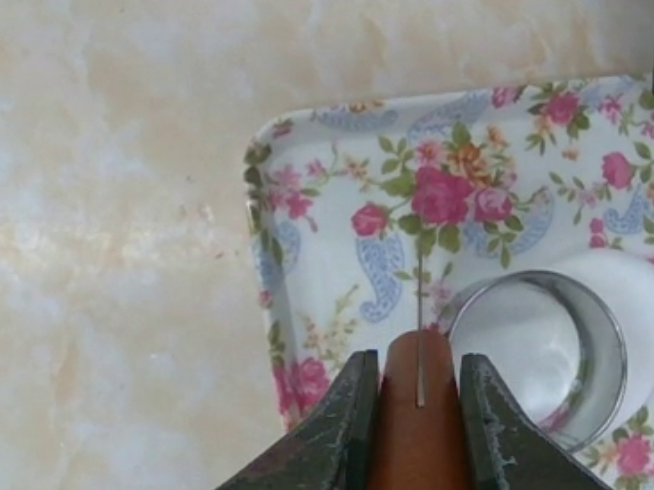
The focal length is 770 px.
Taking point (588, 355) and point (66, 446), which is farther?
point (588, 355)

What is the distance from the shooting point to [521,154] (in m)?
0.316

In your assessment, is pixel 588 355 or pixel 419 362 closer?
pixel 419 362

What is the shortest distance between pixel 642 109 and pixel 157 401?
23.3 cm

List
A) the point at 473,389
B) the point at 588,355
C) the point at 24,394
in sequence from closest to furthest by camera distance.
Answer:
the point at 473,389
the point at 24,394
the point at 588,355

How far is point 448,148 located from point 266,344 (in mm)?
106

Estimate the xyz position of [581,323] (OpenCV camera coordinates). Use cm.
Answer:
(10.7, 3.3, 31.0)

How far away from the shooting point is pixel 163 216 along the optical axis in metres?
0.299

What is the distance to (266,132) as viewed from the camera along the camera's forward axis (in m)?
0.296

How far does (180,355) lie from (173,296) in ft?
0.072

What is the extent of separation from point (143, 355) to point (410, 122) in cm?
13.6

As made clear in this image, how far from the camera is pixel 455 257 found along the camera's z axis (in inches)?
12.10

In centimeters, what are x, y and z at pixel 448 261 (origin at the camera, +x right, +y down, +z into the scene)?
(4.9, 0.6, 30.7)

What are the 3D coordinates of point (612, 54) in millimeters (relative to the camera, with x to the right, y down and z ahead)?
(125, -84, 324)

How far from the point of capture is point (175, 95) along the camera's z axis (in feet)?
0.994

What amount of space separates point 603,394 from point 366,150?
141 mm

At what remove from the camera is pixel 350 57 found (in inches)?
12.24

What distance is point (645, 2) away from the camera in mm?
328

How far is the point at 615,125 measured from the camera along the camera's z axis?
322 mm

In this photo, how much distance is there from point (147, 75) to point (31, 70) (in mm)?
40

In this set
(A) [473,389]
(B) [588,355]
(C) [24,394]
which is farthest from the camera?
(B) [588,355]

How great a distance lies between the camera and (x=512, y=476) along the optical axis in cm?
8.4

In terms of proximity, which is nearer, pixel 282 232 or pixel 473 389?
pixel 473 389
